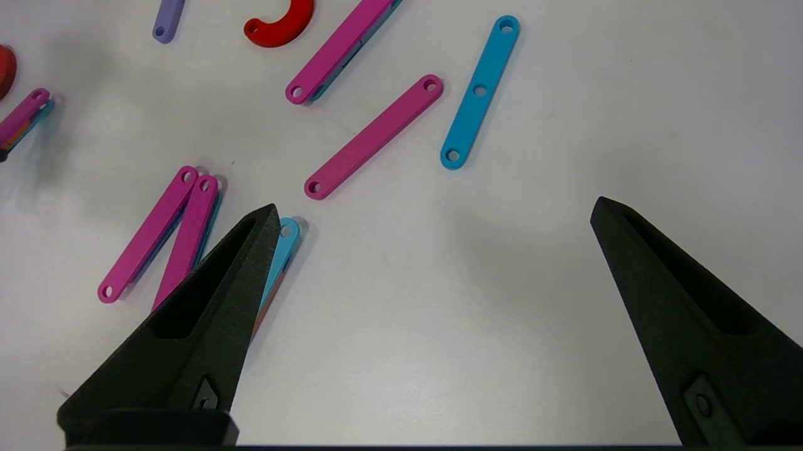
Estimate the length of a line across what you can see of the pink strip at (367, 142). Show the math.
Actual size ≈ 12.8 cm
Edge pixels: (307, 196), (439, 79)
Apparent size = sqrt((439 - 307)^2 + (196 - 79)^2) = 176 px
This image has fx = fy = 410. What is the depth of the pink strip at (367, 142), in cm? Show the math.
Depth = focal length * actual size / apparent size = 410 * 12.8 / 176 = 29.8 cm
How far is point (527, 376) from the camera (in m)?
0.251
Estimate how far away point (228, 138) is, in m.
0.336
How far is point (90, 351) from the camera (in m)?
0.332
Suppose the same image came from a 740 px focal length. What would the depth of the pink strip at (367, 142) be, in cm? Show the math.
Depth = focal length * actual size / apparent size = 740 * 12.8 / 176 = 53.8 cm
